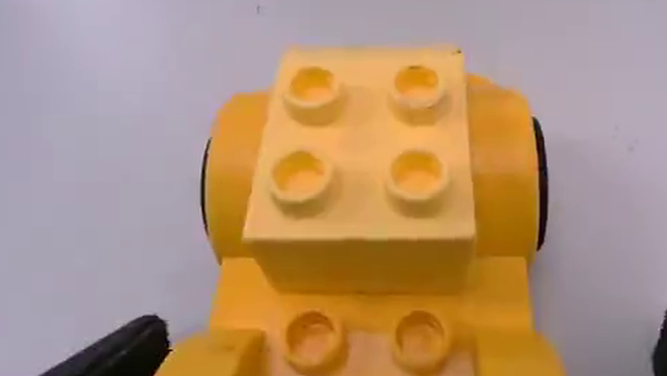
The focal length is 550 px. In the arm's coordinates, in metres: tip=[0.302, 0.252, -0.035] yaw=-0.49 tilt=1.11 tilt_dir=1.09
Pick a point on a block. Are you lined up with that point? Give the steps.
Block: at (362, 200)
Where the gripper would land if lowered vertically: (416, 344)
Error right in the picture ≈ -0.007 m
Error up in the picture ≈ 0.009 m
Picture right, in the arm's axes = (cos(yaw), sin(yaw)) = (cos(-0.49), sin(-0.49)) = (0.882, -0.471)
Picture up, in the arm's axes = (-sin(yaw), cos(yaw)) = (0.471, 0.882)
Move = error right × picture right + error up × picture up = -0.007 × (0.882, -0.471) + 0.009 × (0.471, 0.882) = (-0.002, 0.011) m
Goal = tip + move = (0.302, 0.252) + (-0.002, 0.011) = (0.300, 0.263) m
Length of the move = √((-0.002)² + 0.011²) = 0.011 m
Lined up (within 0.02 m)? 0.011 < 0.02, so yes
